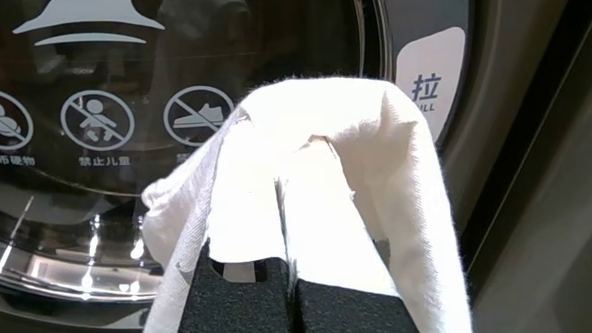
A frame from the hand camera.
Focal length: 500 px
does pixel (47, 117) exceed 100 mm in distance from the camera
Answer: Yes.
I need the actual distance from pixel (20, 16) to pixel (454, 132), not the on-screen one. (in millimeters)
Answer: 328 mm.
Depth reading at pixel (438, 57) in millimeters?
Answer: 362 mm.
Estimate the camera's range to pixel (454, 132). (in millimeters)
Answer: 414 mm.
